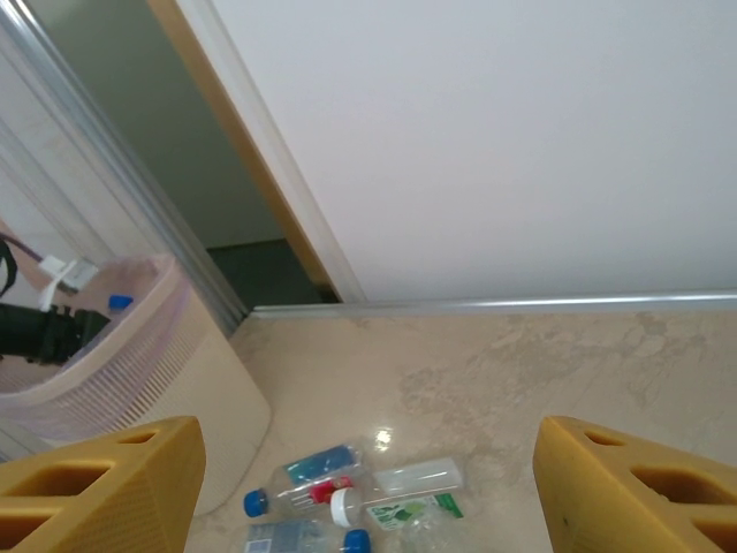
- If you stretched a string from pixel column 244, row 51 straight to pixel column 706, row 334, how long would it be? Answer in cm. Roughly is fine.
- ~75 cm
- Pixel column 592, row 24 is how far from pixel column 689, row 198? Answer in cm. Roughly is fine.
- ~26 cm
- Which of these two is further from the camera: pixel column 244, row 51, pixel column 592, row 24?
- Pixel column 244, row 51
